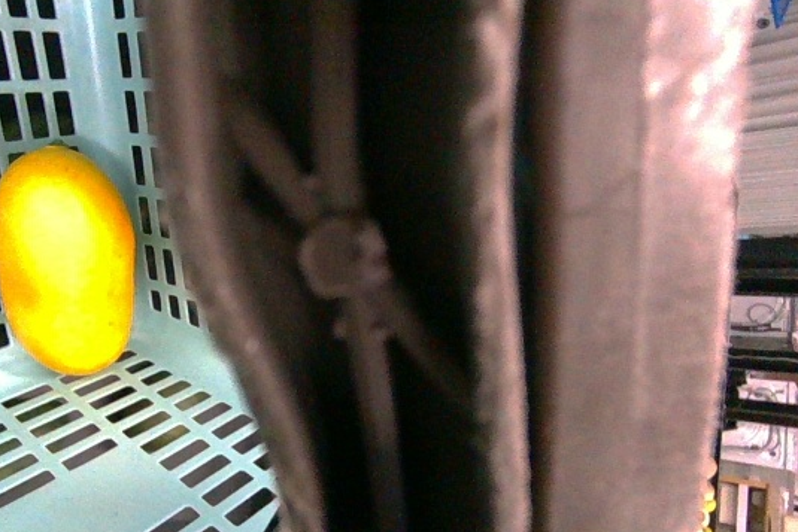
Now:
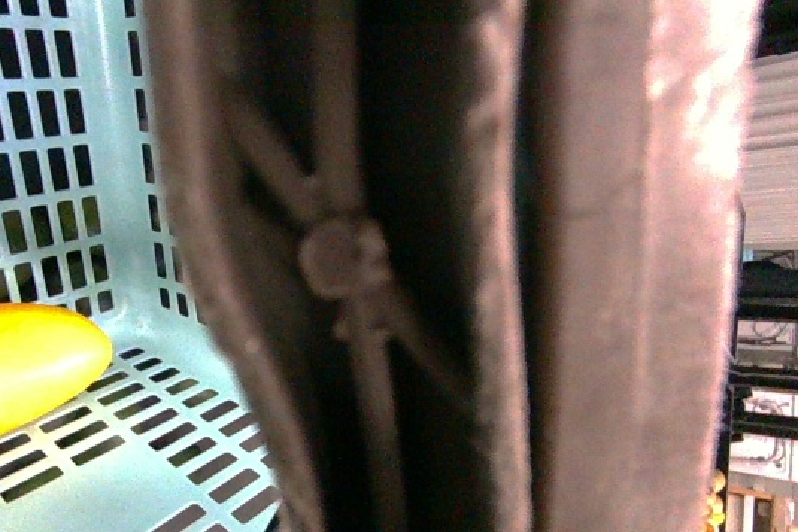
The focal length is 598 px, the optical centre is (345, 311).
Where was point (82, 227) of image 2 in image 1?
moved
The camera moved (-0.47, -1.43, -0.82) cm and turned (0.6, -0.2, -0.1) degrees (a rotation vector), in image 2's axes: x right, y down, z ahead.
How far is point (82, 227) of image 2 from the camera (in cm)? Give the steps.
In image 1: it moved, so can't triangulate
Estimated depth ≈ 31.3 cm
